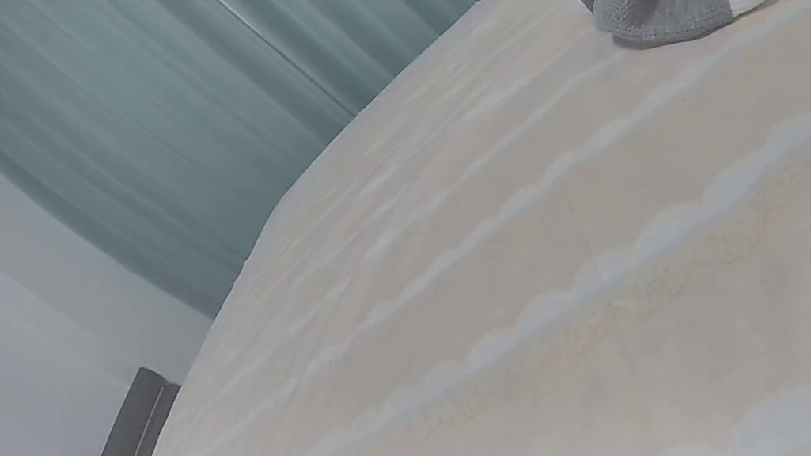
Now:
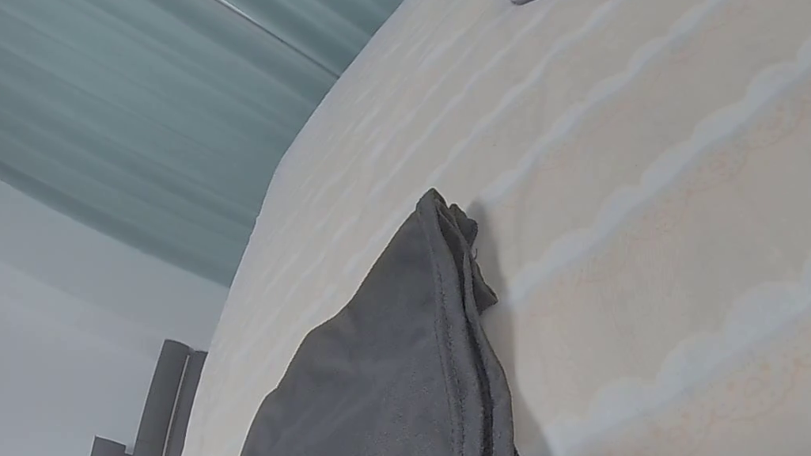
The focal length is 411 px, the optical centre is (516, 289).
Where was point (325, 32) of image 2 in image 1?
[344, 66]
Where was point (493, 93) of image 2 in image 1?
[620, 200]
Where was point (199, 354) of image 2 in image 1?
[173, 387]
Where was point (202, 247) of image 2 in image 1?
[190, 273]
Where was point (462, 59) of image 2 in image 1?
[534, 121]
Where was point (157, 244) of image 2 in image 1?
[145, 264]
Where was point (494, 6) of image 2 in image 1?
[583, 48]
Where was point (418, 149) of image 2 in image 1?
[455, 266]
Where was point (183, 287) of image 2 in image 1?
[166, 313]
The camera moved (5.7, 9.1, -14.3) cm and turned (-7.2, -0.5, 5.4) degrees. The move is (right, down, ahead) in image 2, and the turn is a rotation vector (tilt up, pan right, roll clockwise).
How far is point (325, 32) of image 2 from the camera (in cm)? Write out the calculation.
Same point in image 1: (344, 66)
Lens distortion: too large to triangulate
Depth by eye ≈ 131.6 cm
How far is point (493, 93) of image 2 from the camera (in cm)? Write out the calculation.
Same point in image 1: (620, 200)
Lens distortion: too large to triangulate
Depth by eye ≈ 29.9 cm
